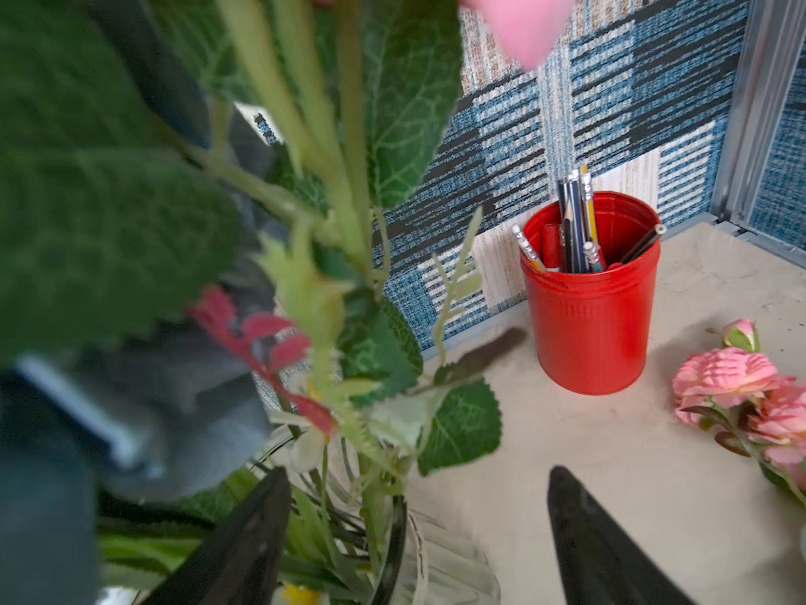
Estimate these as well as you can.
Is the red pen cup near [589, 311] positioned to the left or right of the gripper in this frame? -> Right
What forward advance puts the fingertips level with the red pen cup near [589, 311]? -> Around 17.3 centimeters
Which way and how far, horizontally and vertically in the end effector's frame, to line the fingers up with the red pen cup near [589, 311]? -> 13.5 centimeters right and 4.6 centimeters down
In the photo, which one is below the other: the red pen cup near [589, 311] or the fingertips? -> The fingertips
